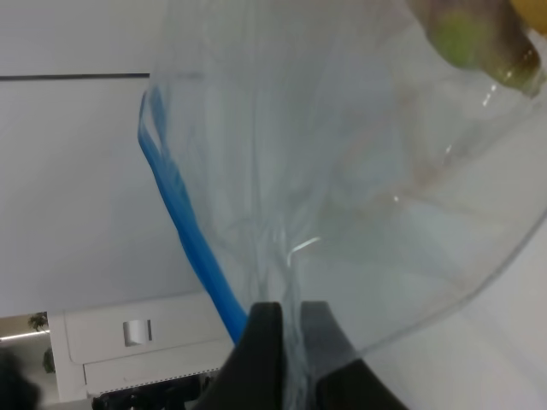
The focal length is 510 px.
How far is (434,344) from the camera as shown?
30.2cm

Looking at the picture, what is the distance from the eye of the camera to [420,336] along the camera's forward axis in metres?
0.310

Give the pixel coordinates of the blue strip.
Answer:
[184,231]
